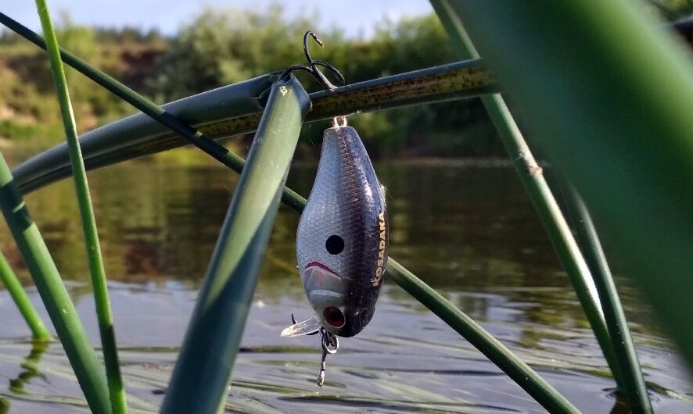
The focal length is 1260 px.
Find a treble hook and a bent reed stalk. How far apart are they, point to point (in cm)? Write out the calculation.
Treble hook: pixel (316, 64), depth ≈ 28.6 cm
Bent reed stalk: pixel (403, 279), depth ≈ 27.1 cm
Gap across the image ≈ 5.2 cm
Depth gap = 28.6 - 27.1 = 1.5 cm
Total distance = sqrt(gap across the image^2 + depth gap^2) = sqrt(5.2^2 + 1.5^2) = 5.4 cm
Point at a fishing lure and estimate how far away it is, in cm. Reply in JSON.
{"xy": [341, 233], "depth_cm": 27.4}
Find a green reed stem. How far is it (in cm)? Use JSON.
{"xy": [608, 301], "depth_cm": 31.6}
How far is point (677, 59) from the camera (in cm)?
12.9
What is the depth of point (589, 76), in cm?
13.1
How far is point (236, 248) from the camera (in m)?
0.203
